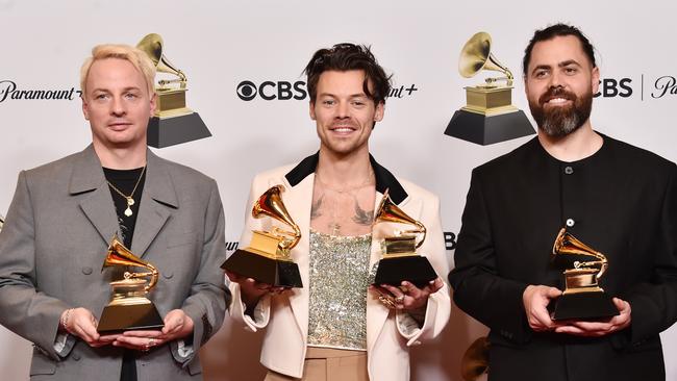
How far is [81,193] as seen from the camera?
2.74 meters

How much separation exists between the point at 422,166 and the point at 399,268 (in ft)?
3.74

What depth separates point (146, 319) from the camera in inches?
101

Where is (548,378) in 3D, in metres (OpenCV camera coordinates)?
(0.57, 0.51, 2.73)

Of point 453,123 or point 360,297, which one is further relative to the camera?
point 453,123

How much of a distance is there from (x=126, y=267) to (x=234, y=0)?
1520mm

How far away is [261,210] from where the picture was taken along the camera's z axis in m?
2.82

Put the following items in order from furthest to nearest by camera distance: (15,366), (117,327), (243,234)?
(15,366)
(243,234)
(117,327)

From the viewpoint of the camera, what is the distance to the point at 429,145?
381cm

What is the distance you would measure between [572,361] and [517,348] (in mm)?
158

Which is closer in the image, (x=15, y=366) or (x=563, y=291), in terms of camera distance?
(x=563, y=291)

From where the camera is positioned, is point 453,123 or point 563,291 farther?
point 453,123

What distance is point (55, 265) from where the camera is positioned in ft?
8.87

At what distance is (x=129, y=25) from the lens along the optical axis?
3.83 m

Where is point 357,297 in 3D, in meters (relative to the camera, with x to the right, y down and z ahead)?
(0.06, 0.31, 2.90)

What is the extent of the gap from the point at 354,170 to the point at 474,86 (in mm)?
964

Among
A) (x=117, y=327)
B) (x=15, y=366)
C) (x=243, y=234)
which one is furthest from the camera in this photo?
(x=15, y=366)

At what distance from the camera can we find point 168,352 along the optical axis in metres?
2.74

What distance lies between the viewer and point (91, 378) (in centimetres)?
265

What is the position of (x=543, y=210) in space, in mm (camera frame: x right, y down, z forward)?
(572, 57, 2816)

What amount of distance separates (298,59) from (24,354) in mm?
1522

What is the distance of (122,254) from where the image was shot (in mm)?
2584

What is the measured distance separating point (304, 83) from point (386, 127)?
0.35m
